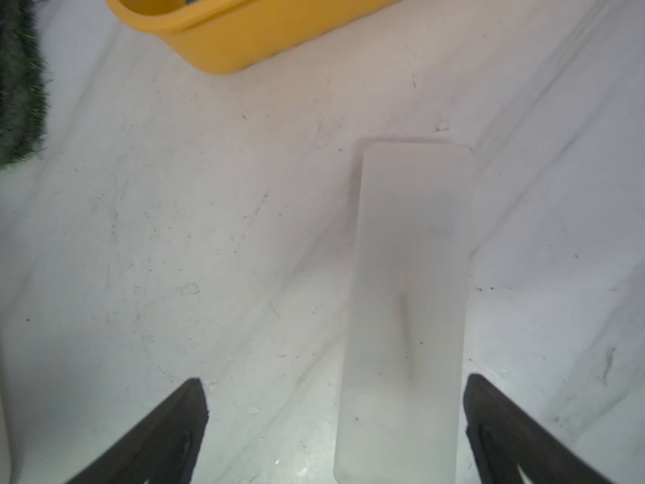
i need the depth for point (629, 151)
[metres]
0.160 metres from the camera.
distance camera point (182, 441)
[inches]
Depth: 3.4 inches.
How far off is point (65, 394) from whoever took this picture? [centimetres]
Point (65, 394) sits about 24.1 centimetres away.
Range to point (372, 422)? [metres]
Around 0.181 metres.
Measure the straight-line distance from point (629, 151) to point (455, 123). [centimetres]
It's about 10.3 centimetres.
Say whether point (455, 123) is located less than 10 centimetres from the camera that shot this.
No
